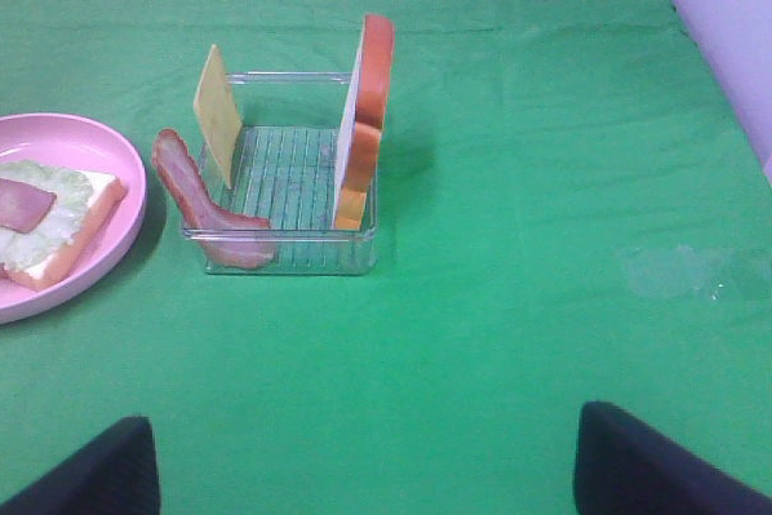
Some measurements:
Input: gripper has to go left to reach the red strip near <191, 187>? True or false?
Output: True.
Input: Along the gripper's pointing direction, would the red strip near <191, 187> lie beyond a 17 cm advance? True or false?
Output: True.
